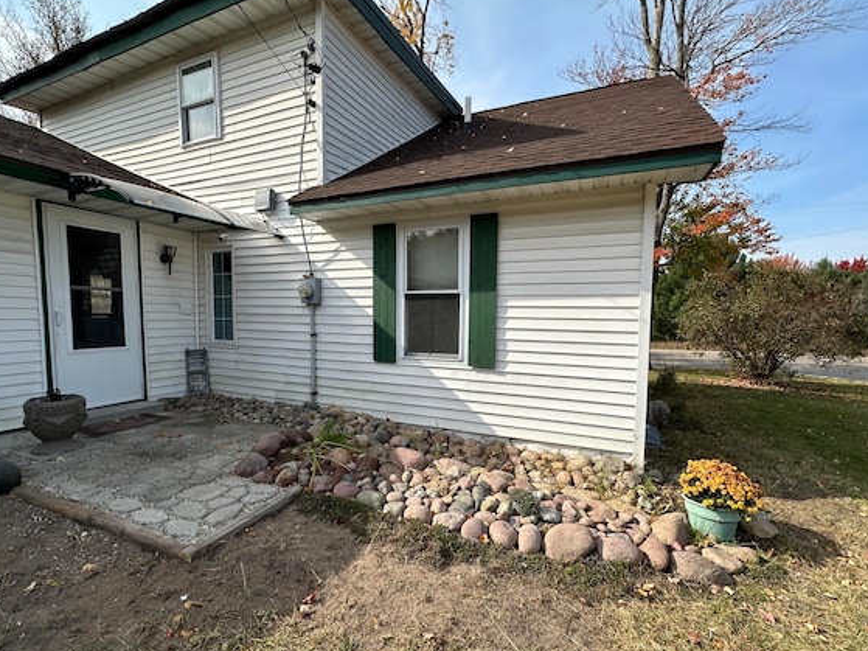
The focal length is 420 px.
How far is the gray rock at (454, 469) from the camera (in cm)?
401.2
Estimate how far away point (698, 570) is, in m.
2.560
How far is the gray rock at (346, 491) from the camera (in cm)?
349.0
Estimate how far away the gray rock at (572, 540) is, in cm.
277.3
